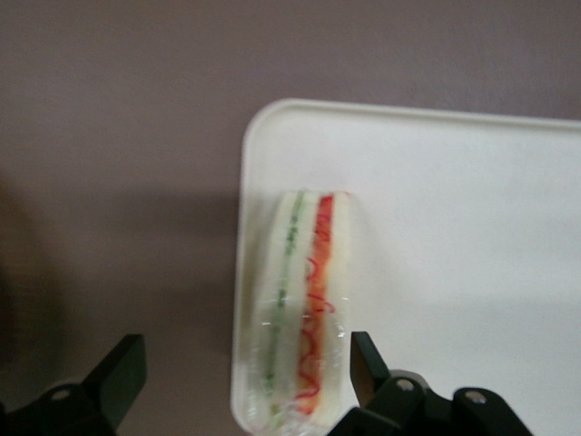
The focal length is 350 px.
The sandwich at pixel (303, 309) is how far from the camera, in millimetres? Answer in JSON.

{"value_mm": 195}

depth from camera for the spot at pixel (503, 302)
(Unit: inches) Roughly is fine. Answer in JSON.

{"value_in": 10}

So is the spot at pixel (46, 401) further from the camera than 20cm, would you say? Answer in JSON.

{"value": false}

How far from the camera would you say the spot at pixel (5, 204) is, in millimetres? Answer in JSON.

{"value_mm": 277}

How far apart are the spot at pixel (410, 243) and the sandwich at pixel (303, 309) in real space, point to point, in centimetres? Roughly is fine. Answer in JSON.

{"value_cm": 10}

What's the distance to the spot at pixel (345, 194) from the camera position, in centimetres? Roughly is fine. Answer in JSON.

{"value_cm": 25}

